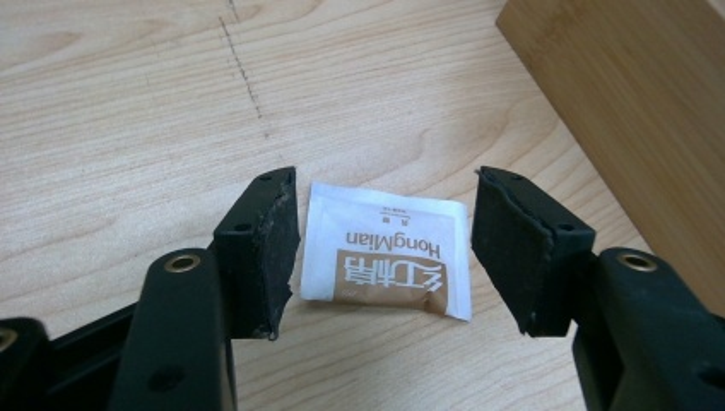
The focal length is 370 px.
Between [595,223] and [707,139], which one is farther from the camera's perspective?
[595,223]

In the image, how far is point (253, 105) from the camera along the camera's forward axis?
162 mm

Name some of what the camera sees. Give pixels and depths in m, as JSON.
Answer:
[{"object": "tea sachet", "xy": [389, 261], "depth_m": 0.144}]

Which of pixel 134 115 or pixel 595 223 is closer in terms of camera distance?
pixel 134 115

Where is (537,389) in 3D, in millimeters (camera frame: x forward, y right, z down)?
(135, 65, 68)

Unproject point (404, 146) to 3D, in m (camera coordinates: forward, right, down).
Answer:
(0.167, 0.020, -0.026)

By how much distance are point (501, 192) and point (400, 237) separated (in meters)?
0.072

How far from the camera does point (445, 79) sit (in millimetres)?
189

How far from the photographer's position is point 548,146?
183 millimetres

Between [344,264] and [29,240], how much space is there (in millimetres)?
107

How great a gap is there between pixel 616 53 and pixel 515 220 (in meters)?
0.133

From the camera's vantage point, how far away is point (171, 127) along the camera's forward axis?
15.0 cm

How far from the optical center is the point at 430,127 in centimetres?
17.4

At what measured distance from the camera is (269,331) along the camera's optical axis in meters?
0.082

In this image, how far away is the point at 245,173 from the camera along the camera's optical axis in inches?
5.83

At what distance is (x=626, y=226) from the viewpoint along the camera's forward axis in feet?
0.562

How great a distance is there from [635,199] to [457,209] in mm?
85

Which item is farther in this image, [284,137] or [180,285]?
[284,137]
